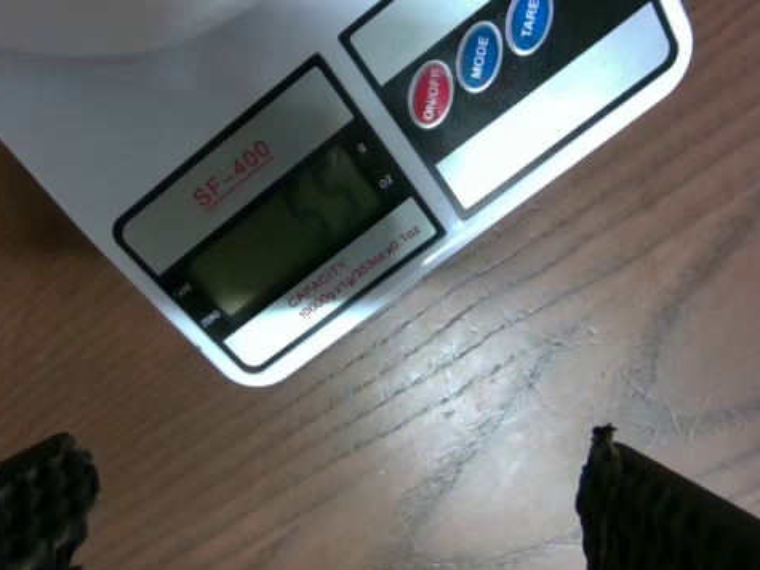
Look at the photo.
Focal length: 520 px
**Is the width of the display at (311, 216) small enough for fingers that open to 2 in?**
Yep

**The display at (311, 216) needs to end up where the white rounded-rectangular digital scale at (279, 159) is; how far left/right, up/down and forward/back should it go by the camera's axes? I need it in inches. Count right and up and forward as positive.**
-0.3, 0.5, -0.2

